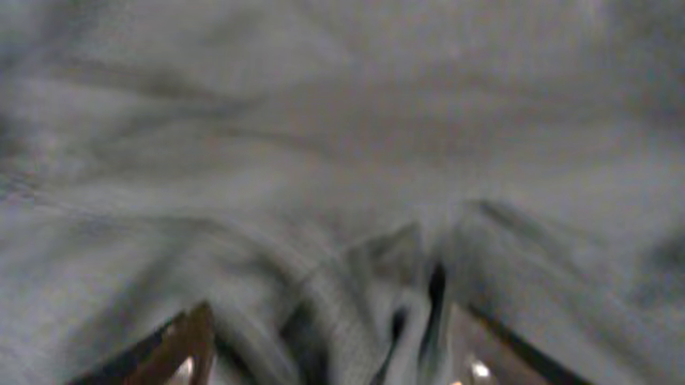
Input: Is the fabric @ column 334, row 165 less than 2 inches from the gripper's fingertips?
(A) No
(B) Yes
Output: A
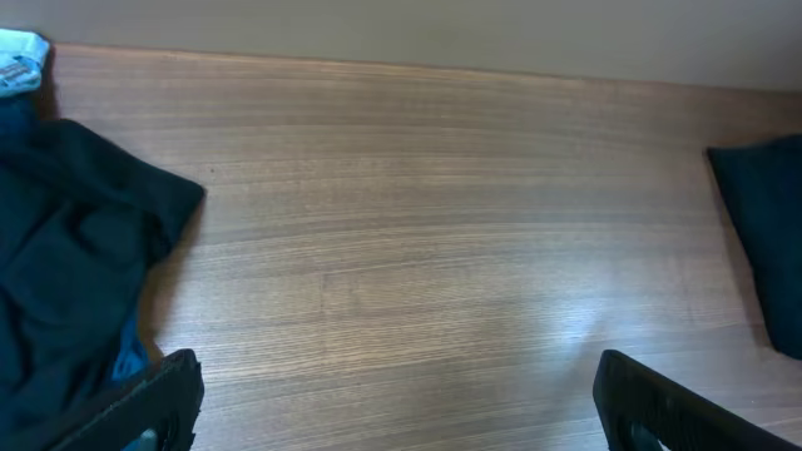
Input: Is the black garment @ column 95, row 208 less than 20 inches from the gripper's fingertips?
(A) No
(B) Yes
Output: B
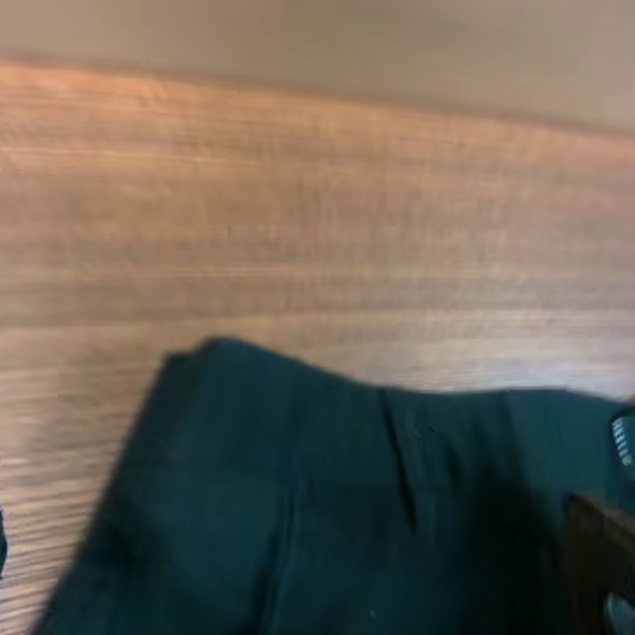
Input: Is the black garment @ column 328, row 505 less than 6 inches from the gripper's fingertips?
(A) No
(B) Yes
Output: B
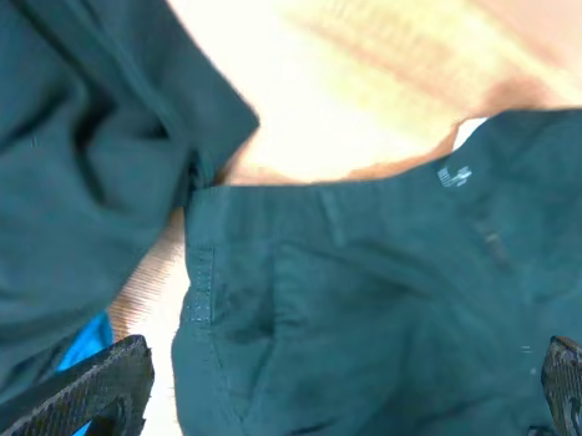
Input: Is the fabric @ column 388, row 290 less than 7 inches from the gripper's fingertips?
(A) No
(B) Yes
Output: A
